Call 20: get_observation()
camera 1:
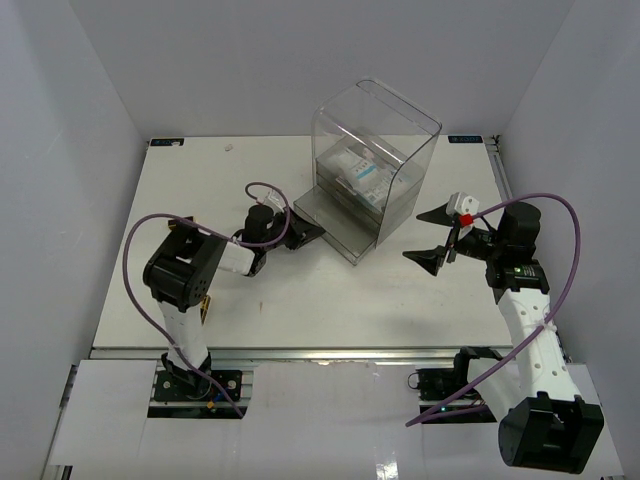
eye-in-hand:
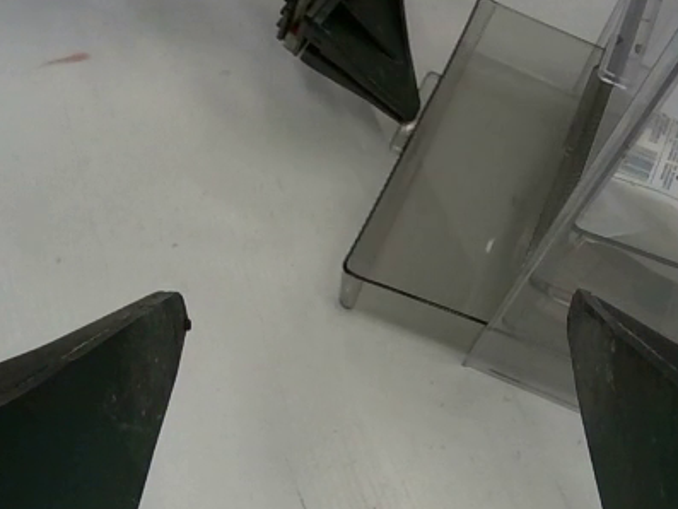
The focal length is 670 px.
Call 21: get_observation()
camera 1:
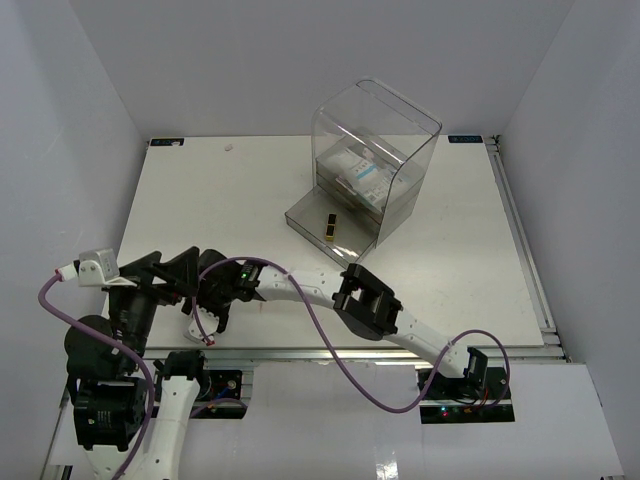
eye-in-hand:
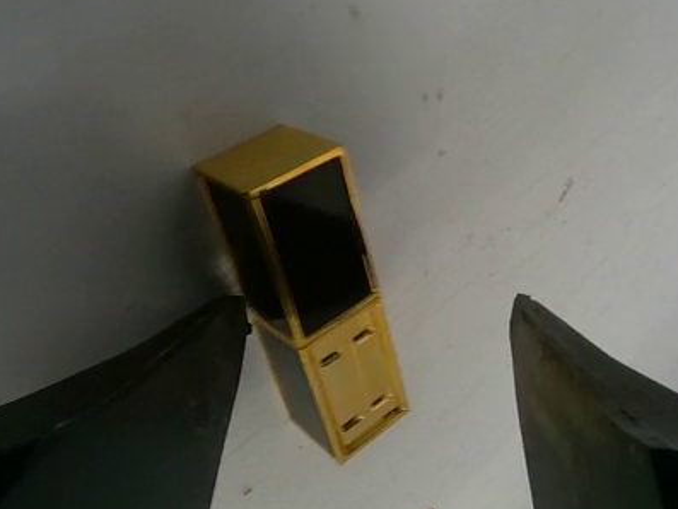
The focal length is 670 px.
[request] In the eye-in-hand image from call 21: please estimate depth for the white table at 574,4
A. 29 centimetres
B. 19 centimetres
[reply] B
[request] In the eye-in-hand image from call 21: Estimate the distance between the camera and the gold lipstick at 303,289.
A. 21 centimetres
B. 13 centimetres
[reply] B
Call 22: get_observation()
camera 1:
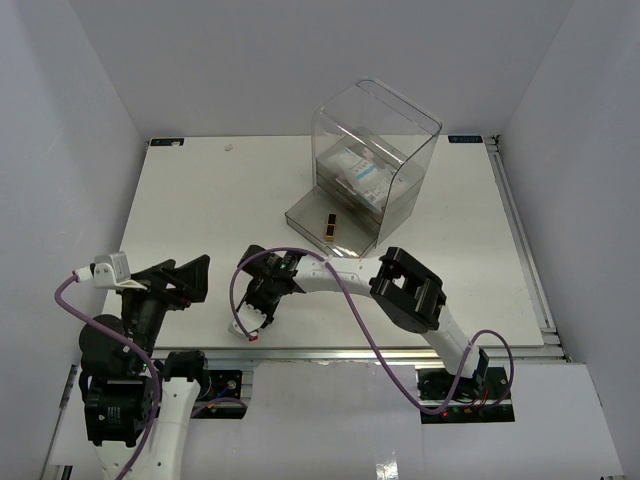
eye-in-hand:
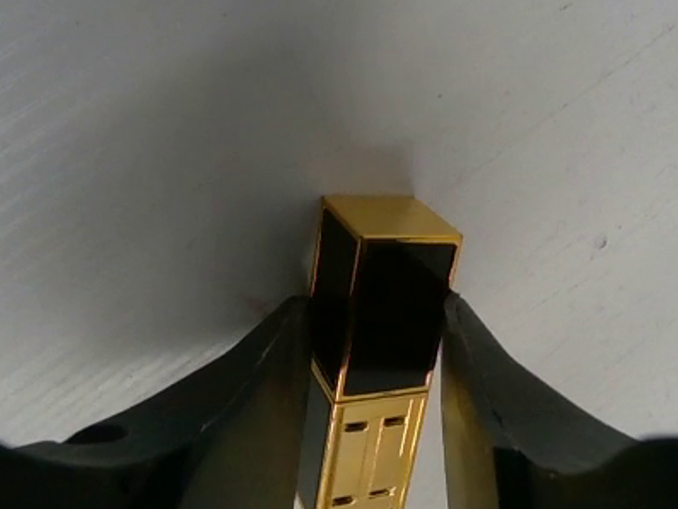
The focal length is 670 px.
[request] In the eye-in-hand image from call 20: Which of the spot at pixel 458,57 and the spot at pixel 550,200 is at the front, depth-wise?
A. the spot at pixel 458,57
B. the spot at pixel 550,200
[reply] B
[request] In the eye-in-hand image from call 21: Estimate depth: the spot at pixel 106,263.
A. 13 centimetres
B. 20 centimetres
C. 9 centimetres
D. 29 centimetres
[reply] A
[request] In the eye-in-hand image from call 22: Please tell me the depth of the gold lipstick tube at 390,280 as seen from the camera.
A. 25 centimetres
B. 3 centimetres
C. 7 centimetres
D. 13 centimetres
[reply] D
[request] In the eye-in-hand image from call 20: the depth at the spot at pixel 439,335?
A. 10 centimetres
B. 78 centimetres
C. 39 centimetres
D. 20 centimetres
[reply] C
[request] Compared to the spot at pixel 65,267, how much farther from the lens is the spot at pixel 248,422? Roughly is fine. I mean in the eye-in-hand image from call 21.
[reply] 4 centimetres
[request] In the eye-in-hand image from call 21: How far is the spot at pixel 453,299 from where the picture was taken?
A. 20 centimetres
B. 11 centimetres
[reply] A
